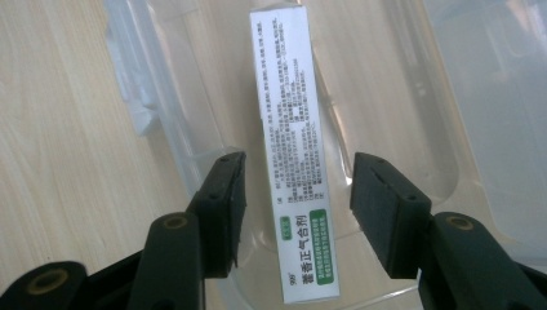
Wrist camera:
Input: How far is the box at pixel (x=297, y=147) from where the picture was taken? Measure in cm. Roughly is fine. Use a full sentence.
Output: The box at pixel (x=297, y=147) lies at roughly 13 cm from the camera.
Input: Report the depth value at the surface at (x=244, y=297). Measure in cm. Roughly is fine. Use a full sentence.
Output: In this image, the depth of the surface at (x=244, y=297) is roughly 13 cm.
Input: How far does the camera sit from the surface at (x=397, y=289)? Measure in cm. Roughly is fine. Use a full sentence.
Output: In camera coordinates, the surface at (x=397, y=289) has a depth of 23 cm.
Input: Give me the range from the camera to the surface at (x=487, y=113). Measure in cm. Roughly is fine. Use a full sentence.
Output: From where the picture was taken, the surface at (x=487, y=113) is about 23 cm away.
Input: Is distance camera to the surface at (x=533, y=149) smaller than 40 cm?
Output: yes
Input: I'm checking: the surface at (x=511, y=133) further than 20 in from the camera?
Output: no
